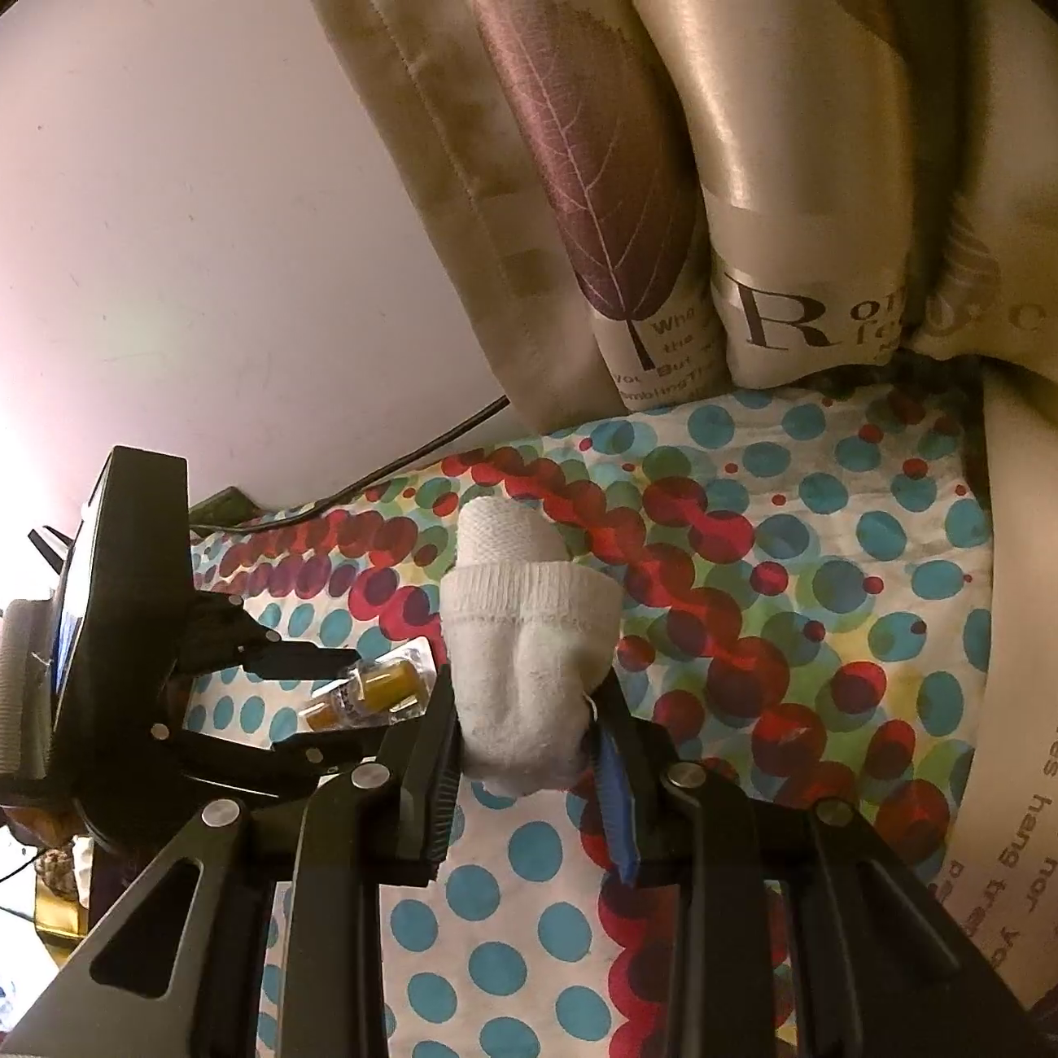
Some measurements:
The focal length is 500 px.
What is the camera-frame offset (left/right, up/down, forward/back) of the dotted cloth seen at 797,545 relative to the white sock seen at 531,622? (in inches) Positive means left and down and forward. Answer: [-4.5, -0.7, 3.5]
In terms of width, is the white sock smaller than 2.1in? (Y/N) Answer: Y.
